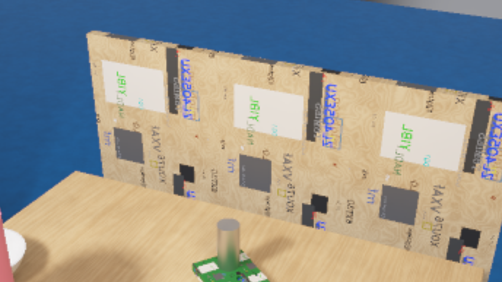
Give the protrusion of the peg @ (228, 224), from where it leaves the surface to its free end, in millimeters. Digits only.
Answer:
69
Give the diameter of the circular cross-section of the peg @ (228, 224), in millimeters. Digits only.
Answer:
33
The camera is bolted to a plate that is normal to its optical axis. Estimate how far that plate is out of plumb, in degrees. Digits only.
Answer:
27
